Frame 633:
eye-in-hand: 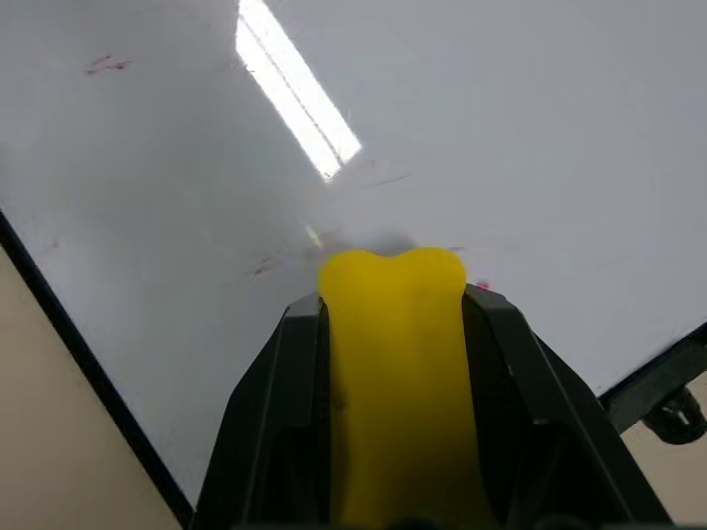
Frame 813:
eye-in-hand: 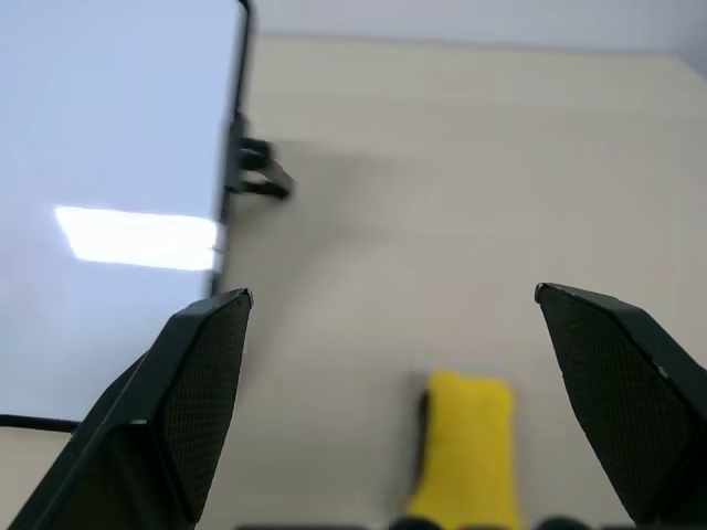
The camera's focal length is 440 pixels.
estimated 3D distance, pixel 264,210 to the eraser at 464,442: 7.5 in
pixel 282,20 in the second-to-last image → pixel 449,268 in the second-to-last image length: 3.2 in
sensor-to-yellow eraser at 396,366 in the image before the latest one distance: 3.3 in
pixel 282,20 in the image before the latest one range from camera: 4.5 in
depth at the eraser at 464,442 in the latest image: 7.5 in
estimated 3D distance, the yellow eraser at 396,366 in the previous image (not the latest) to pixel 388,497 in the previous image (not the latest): 0.9 in
